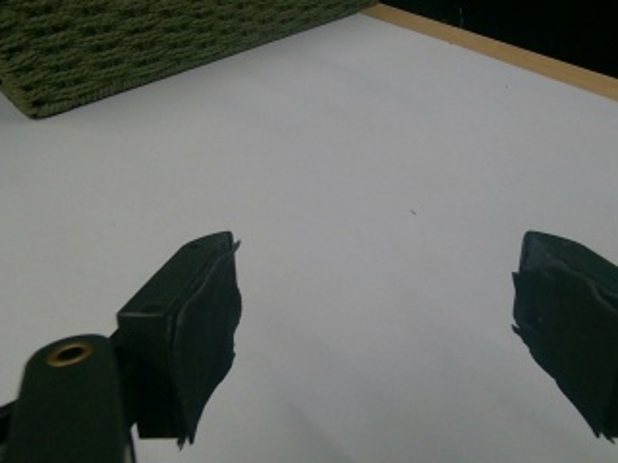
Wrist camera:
**Question:** Where along the depth axis is the point at (x=516, y=392), counting from the camera? [centimeters] Just the number.
**Answer:** 16.1

**Question:** Please tell me the depth of the point at (x=308, y=147) as seen from the camera. [centimeters] Just the number.
**Answer:** 28.0

**Question:** What distance separates the point at (x=0, y=425) from the camera? [centimeters] Just the number.
**Answer:** 6.2

**Question:** Verify: the point at (x=261, y=184) has smaller depth from the camera than the point at (x=595, y=288). Yes or no?
**Answer:** no

**Question:** Of the two, the point at (x=111, y=153) and the point at (x=323, y=91), which is closest to the camera?
**Answer:** point at (x=111, y=153)

